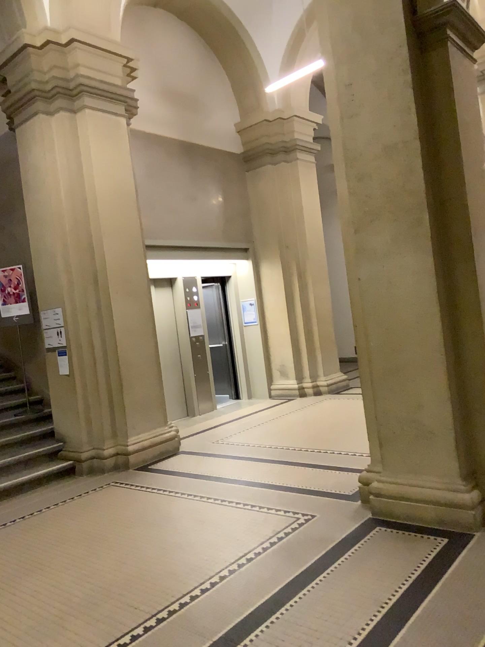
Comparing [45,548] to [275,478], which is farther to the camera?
[275,478]

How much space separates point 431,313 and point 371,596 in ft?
5.54

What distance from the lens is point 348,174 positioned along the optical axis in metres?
3.68

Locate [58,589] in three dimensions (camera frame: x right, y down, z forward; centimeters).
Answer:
(-106, 158, 312)

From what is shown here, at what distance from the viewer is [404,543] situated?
3186 millimetres

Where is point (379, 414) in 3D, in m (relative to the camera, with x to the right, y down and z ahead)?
(0.96, 0.68, 3.73)

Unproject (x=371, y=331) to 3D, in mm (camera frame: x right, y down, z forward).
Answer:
(899, 101, 3709)

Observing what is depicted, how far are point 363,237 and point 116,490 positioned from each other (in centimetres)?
313

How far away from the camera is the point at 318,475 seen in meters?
4.60

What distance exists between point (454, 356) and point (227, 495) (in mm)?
2119

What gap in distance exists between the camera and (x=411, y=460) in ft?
11.6

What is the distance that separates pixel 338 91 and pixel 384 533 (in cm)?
294

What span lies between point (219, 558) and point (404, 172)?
2.66 meters

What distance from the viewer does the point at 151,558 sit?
3.37 metres

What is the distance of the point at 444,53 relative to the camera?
3.52 metres

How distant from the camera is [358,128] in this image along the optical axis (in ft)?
11.8

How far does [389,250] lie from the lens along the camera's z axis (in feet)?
11.6

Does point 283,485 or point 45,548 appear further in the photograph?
point 283,485

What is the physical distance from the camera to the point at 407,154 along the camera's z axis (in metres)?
3.40

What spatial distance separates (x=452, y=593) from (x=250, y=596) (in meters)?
1.00
